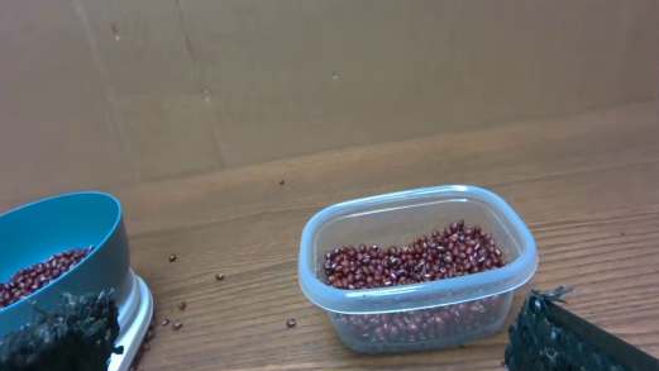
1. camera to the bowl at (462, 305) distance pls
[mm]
approx. 260 millimeters
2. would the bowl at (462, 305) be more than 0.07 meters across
yes
